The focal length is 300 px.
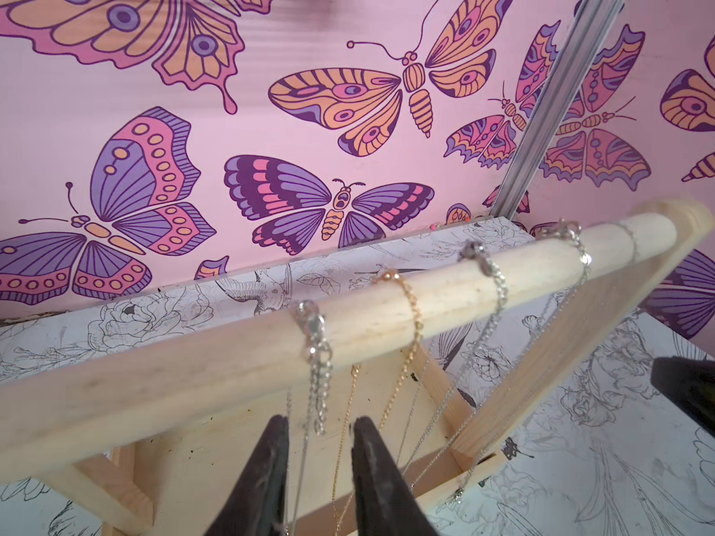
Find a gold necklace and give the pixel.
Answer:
[418, 325]

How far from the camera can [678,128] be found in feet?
1.532

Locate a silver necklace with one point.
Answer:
(313, 326)

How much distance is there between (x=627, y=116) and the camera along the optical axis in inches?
20.01

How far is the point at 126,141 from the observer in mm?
295

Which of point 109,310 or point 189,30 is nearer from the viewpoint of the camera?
point 189,30

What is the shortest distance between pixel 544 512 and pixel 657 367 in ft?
0.613

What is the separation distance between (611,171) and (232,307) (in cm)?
62.8

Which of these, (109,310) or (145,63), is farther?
(109,310)

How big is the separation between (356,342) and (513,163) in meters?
0.674

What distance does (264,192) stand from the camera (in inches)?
16.13

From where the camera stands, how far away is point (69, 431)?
0.059m

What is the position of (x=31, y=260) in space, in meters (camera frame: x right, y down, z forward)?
(-0.377, -0.008, 0.304)

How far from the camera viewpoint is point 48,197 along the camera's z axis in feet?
0.928

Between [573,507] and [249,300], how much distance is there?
0.382 metres

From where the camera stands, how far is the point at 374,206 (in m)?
0.527

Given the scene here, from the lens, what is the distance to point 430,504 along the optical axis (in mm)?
255

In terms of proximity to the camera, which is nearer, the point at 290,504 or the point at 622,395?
the point at 290,504

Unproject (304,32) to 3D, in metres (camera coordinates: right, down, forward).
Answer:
(-0.060, -0.249, 0.330)
